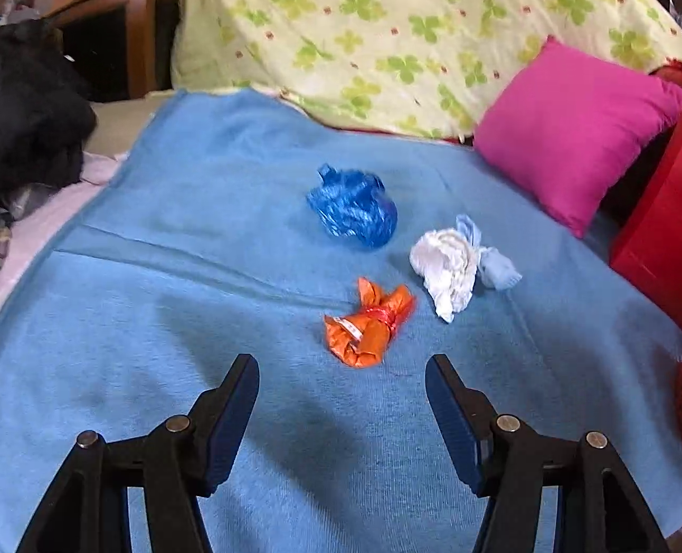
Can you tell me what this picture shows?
Two black gripper jaws reach over a bed-like surface with a blue cover, where a few crumpled items lie near a pink cushion and a leafy-patterned fabric.

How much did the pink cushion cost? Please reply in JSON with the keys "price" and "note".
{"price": null, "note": "The photo can't show what the cushion cost."}

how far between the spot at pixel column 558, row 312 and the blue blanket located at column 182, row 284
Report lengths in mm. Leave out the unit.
359

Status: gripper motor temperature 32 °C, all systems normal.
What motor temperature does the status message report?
32 °C

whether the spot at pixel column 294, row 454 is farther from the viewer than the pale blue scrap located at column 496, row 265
No

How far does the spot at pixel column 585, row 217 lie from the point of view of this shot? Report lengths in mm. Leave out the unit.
402

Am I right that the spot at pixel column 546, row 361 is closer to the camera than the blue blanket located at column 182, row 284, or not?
Yes

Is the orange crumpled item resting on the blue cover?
Yes, it is lying on the blue cover.

